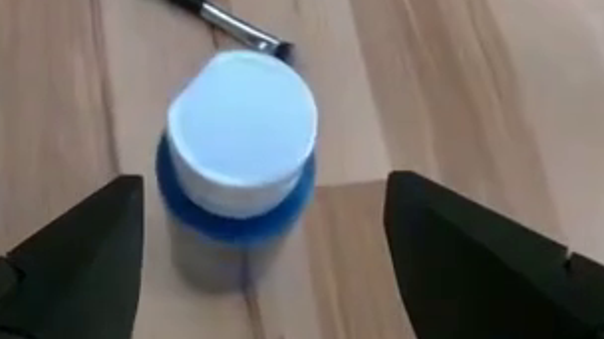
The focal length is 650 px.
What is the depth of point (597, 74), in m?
0.231
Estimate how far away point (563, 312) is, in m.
0.061
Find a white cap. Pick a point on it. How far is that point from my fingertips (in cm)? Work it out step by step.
Where the fingertips would meet: at (278, 198), depth ≈ 10.9 cm
White cap: at (245, 108), depth ≈ 11.2 cm
Forward = object depth - fingertip depth = 11.2 - 10.9 = 0.3 cm
Right of the fingertips ≈ -0.5 cm
Down from the fingertips ≈ -1.5 cm
Distance = √(forward² + right² + down²) = √(0.3² + (-0.5)² + (-1.5)²) = 1.6 cm
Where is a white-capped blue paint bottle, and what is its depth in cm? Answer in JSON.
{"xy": [235, 171], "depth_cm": 10.8}
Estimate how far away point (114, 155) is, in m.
0.215
